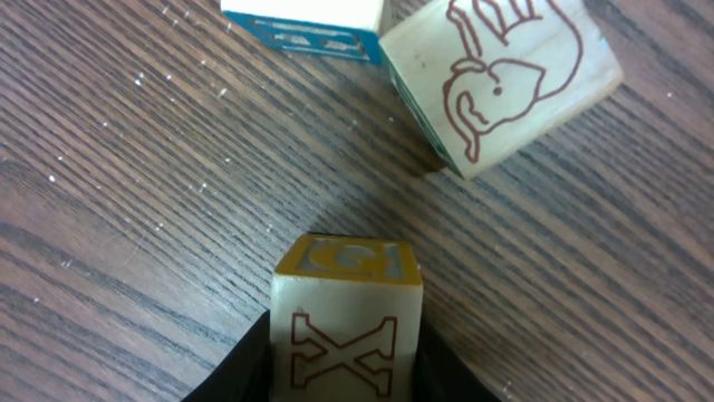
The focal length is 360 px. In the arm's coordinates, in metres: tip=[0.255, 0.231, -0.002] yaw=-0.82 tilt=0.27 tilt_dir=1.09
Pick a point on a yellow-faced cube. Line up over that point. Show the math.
Yellow-faced cube: at (346, 303)
Going straight down, the gripper lands at: (352, 332)
Gap right in the image ≈ 0.000 m
Gap up in the image ≈ 0.018 m
Image right, in the arm's axes = (cos(yaw), sin(yaw)) = (cos(-0.82), sin(-0.82)) = (0.682, -0.731)
Image up, in the arm's axes = (-sin(yaw), cos(yaw)) = (0.731, 0.682)
Move = gap right × image right + gap up × image up = 0.000 × (0.682, -0.731) + 0.018 × (0.731, 0.682) = (0.013, 0.012) m
Target = tip + move = (0.255, 0.231) + (0.013, 0.012) = (0.268, 0.243) m
Distance to move = √(0.013² + 0.012²) = 0.018 m
Already lined up (within 0.02 m)? 0.018 < 0.02, so yes
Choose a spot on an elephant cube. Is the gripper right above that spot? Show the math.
Elephant cube: at (504, 65)
Going straight down, the gripper lands at: (352, 332)
Gap right in the image ≈ 0.027 m
Gap up in the image ≈ 0.062 m
Image right, in the arm's axes = (cos(yaw), sin(yaw)) = (cos(-0.82), sin(-0.82)) = (0.682, -0.731)
Image up, in the arm's axes = (-sin(yaw), cos(yaw)) = (0.731, 0.682)
Move = gap right × image right + gap up × image up = 0.027 × (0.682, -0.731) + 0.062 × (0.731, 0.682) = (0.064, 0.023) m
Target = tip + move = (0.255, 0.231) + (0.064, 0.023) = (0.319, 0.254) m
Distance to move = √(0.064² + 0.023²) = 0.068 m
Lined up (within 0.02 m)? 0.068 ≥ 0.02, so no
